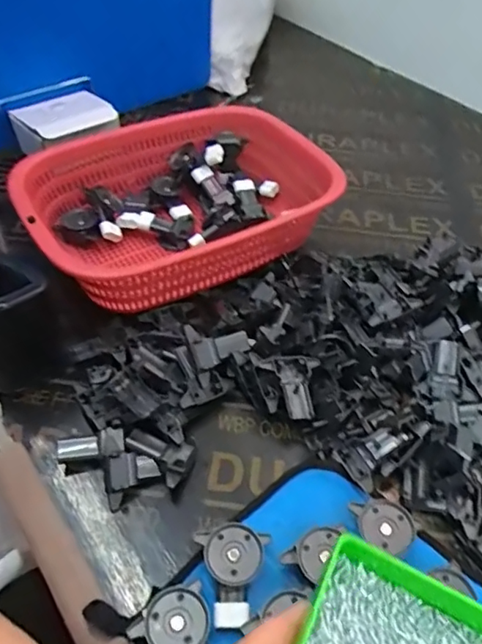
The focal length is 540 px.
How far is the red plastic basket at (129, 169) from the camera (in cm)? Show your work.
Opposite edges: (38, 247), (326, 152)
Physical size ≈ 35.8 cm
Size in pixels = √((326 - 38)² + (247 - 152)²) = 303 px
Distance from the camera = focal length · physical size / size in pixels = 540 · 35.8 / 303 = 63.8 cm
